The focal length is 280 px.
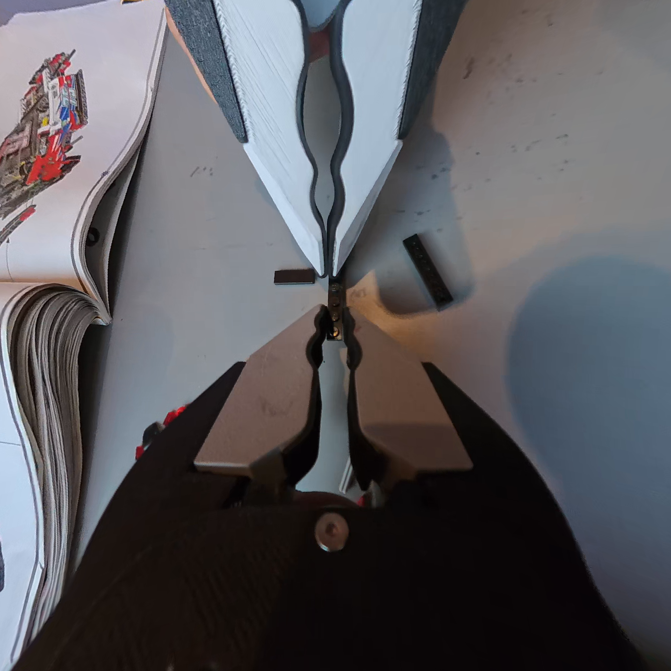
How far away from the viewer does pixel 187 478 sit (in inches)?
2.43

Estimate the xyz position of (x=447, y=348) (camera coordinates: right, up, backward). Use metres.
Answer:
(0.056, -0.006, -0.141)

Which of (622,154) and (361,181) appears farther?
(622,154)

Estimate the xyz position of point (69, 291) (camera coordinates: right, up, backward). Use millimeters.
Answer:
(-157, 26, -166)

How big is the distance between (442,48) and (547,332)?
4.70 inches

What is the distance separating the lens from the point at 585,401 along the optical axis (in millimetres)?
125

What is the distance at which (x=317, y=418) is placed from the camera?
0.262 feet

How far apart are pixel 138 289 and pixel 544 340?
23.9cm

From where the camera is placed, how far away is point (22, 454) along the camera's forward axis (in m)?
0.15

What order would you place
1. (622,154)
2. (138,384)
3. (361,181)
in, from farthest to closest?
(138,384) → (622,154) → (361,181)

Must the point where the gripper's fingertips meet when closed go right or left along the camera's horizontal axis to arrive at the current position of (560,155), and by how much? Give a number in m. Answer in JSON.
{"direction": "right", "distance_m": 0.113}

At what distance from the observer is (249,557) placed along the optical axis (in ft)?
0.15

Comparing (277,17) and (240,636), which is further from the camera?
(277,17)

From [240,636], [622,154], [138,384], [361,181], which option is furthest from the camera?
[138,384]

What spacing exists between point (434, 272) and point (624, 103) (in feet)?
0.40

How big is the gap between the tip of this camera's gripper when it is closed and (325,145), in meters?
0.10

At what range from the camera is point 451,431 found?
0.07 meters

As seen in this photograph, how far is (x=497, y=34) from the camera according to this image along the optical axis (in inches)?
6.14

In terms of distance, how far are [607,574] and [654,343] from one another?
0.323ft

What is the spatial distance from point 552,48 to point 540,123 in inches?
1.70

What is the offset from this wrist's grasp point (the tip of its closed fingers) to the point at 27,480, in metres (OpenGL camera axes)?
(-0.172, -0.096, -0.005)

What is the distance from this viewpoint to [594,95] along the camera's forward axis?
0.461 ft

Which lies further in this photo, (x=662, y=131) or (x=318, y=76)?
(x=318, y=76)

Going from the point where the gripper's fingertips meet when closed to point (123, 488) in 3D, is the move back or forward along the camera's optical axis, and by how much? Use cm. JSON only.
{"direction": "back", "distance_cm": 9.2}

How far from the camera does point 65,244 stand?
0.559ft

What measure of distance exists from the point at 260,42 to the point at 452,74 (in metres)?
0.13

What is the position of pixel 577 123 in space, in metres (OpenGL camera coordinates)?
(0.121, 0.106, -0.141)
